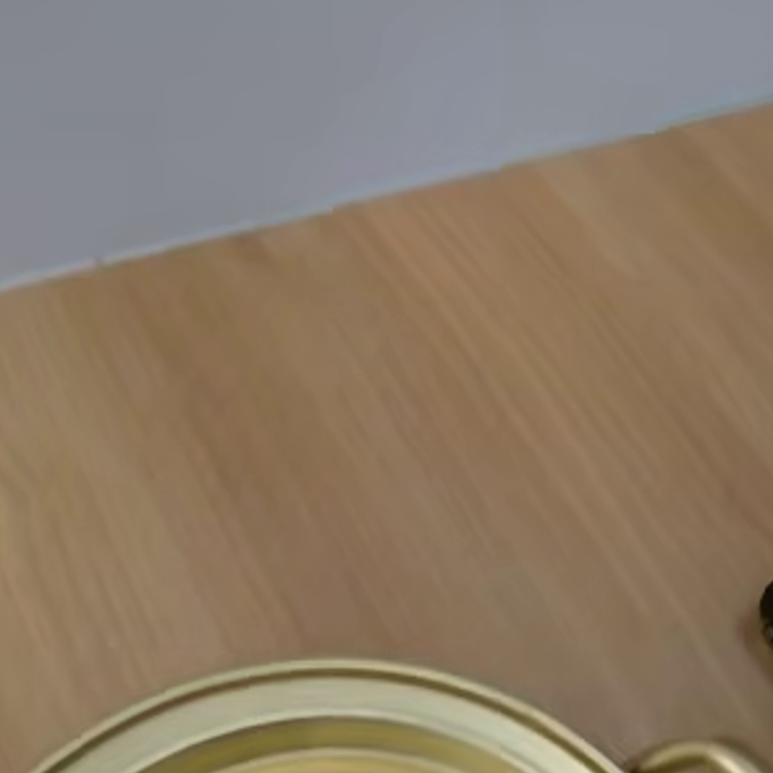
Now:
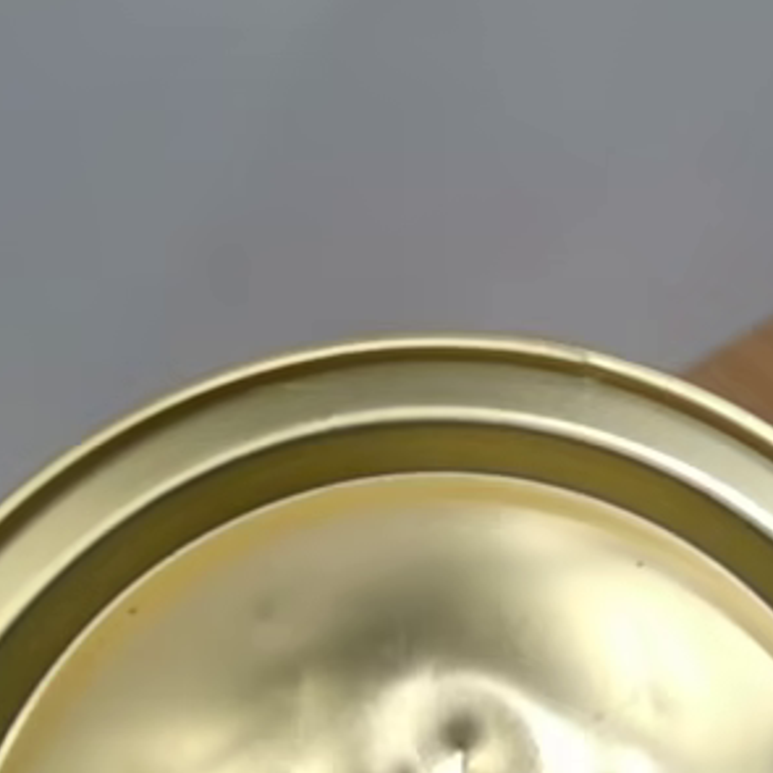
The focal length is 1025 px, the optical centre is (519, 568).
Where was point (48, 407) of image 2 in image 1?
out of view
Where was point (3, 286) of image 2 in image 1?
out of view
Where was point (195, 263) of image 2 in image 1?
out of view
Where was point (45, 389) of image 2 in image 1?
out of view
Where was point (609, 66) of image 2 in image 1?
out of view
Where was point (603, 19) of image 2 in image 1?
out of view
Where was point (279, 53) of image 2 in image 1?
out of view
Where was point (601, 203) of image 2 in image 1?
out of view
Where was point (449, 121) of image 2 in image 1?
out of view
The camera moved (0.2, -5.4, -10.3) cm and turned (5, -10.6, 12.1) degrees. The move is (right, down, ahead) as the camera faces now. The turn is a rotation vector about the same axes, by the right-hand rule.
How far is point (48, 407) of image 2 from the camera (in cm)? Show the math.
Same point in image 1: out of view, so can't triangulate
Depth ≈ 35.7 cm
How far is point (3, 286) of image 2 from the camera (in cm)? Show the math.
Same point in image 1: out of view, so can't triangulate
Depth ≈ 31.8 cm
